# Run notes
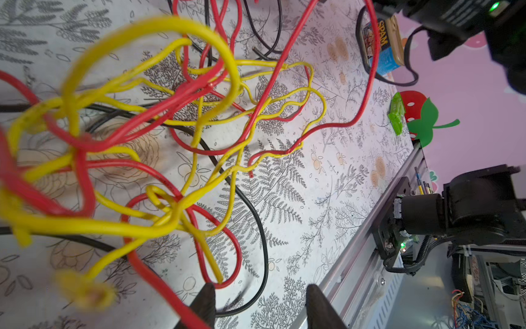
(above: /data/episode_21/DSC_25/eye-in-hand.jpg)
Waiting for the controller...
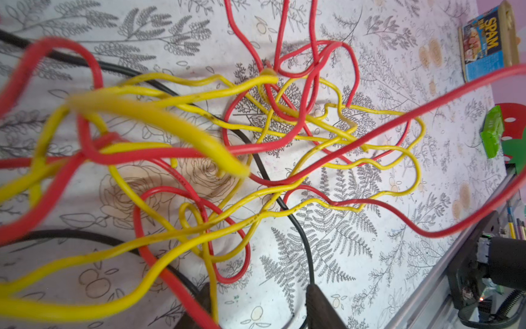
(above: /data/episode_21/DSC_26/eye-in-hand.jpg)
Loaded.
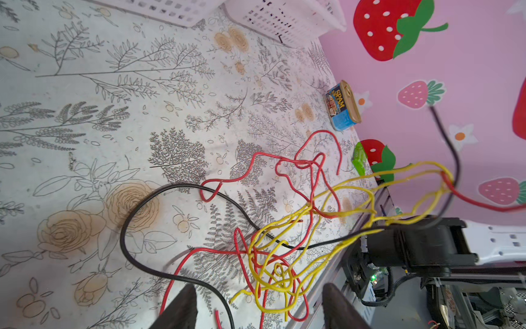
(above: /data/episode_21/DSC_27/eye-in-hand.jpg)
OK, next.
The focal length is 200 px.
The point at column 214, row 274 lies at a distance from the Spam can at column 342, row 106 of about 16.9 inches.
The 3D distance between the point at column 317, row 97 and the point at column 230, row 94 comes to 10.7 inches.
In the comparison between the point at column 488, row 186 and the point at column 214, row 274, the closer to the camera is the point at column 214, row 274.
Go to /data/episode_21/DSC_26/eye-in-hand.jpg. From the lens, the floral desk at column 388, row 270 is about 7.8 inches away.
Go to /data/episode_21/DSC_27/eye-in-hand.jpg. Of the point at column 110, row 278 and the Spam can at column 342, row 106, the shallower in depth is the point at column 110, row 278.
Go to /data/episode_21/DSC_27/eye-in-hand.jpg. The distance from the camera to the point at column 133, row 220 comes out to 6.3 inches.
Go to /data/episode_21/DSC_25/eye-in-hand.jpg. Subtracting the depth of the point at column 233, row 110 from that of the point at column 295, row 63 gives 2.8 inches.
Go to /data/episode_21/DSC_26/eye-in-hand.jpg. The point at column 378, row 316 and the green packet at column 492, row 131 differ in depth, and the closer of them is the point at column 378, row 316.
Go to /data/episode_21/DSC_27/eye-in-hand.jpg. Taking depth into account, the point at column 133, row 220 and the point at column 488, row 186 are 29.4 inches apart.
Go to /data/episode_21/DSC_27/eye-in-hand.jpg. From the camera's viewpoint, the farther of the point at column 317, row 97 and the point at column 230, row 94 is the point at column 317, row 97.
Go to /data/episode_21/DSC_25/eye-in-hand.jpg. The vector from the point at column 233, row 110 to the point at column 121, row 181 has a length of 4.0 inches.
